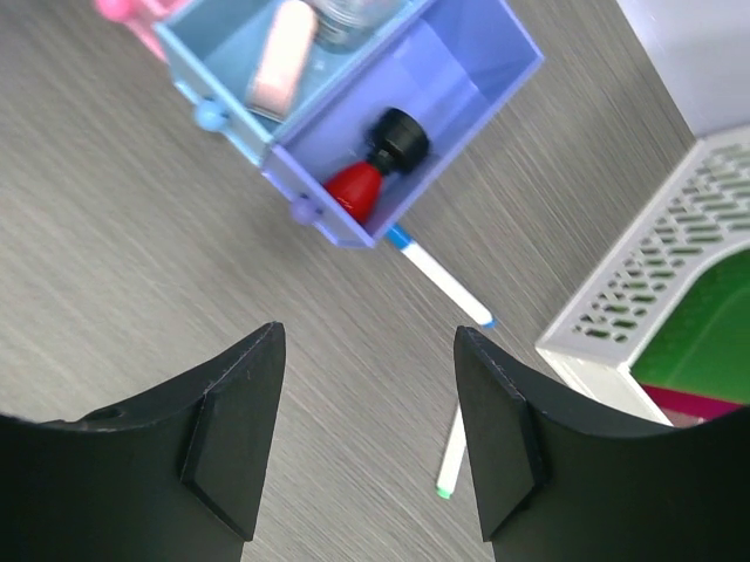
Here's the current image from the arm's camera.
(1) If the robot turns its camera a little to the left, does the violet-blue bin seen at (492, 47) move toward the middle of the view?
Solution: no
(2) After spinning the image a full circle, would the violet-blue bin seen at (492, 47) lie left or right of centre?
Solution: right
